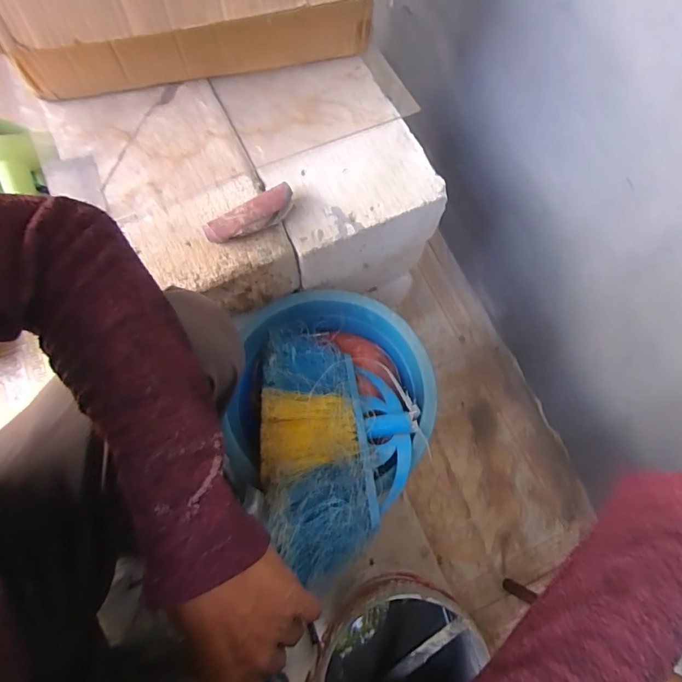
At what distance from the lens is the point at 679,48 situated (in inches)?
14.98

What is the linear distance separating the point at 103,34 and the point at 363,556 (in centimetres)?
71.6

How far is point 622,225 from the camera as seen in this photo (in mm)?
516

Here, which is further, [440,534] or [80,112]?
[440,534]

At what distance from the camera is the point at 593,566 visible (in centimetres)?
28.2

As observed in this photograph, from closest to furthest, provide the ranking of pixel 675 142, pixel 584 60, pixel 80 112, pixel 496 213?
1. pixel 675 142
2. pixel 584 60
3. pixel 80 112
4. pixel 496 213

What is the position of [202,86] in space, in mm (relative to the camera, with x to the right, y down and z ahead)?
(-178, -327, 557)

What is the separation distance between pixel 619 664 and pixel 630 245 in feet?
1.480

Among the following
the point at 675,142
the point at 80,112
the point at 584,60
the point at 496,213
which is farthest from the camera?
the point at 496,213

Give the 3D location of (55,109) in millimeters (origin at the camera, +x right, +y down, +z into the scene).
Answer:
(-354, -286, 535)

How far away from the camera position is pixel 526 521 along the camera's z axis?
29.70 inches

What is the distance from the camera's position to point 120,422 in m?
0.264

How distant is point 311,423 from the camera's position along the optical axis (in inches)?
19.11

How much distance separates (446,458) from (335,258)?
0.486m

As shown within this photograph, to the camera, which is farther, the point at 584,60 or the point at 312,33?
the point at 312,33

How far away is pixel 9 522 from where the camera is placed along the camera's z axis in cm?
37.1

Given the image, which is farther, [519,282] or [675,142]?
[519,282]

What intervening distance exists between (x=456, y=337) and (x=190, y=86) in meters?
0.632

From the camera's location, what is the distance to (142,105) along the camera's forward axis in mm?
541

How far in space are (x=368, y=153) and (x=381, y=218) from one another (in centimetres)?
9.1

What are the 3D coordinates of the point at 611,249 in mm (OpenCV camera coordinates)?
(342, -116, 547)

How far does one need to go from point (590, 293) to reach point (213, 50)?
58.9 centimetres

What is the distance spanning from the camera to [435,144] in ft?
2.875
